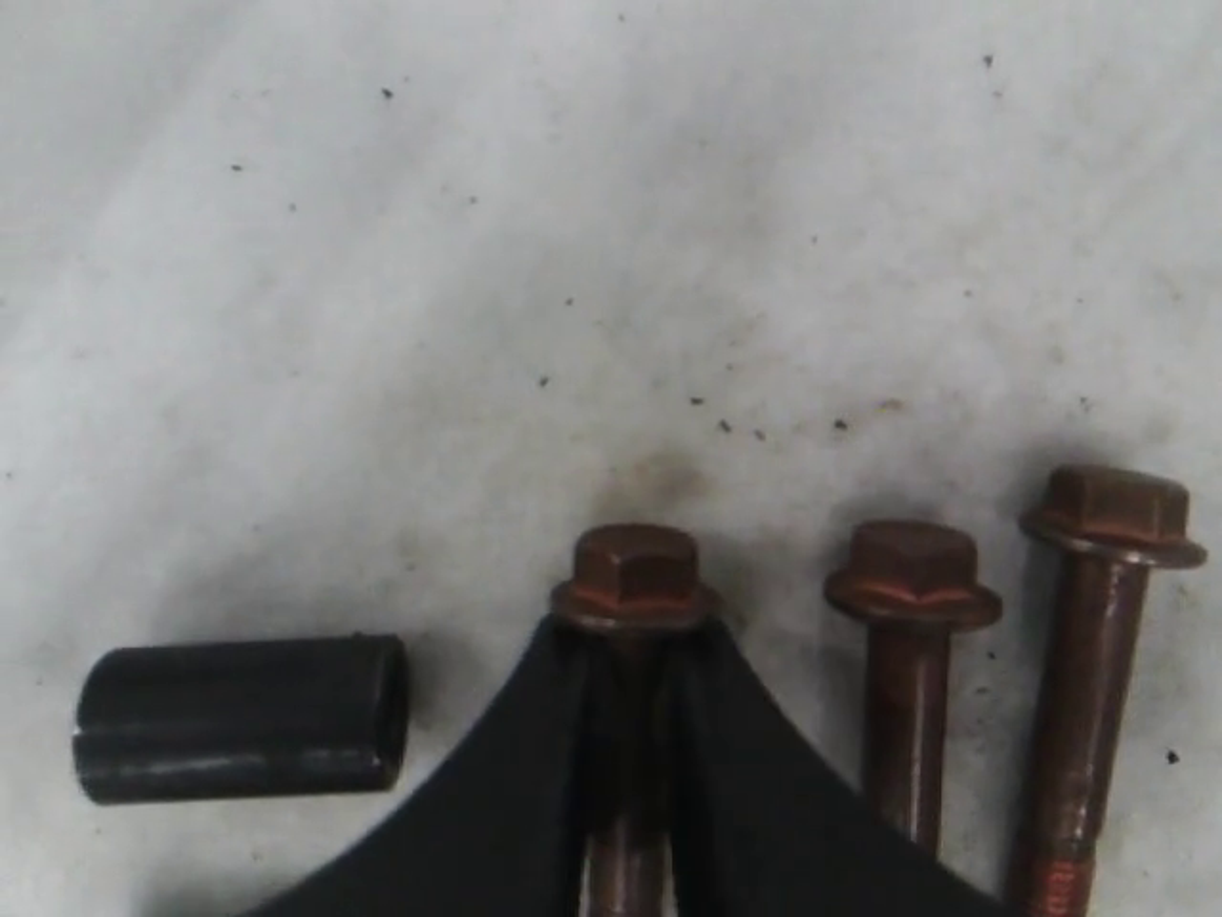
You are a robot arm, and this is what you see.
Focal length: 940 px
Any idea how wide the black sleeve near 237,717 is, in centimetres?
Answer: 1.7 centimetres
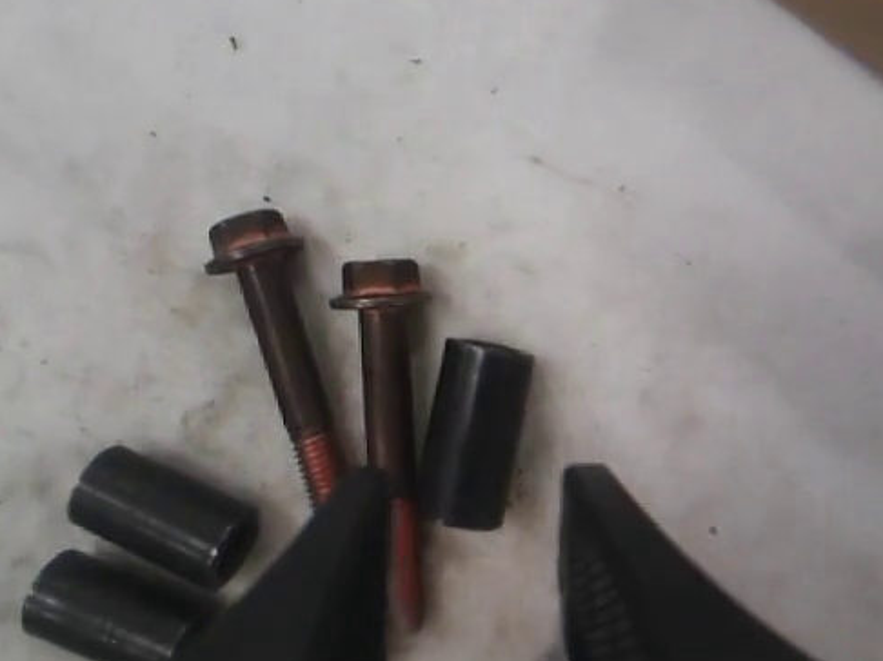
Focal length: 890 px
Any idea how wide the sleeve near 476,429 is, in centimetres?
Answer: 1.7 centimetres
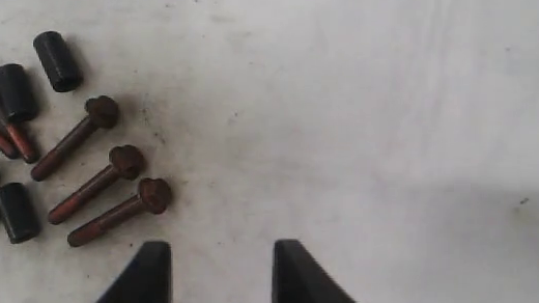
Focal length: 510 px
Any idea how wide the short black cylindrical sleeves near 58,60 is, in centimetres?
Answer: 1.9 centimetres
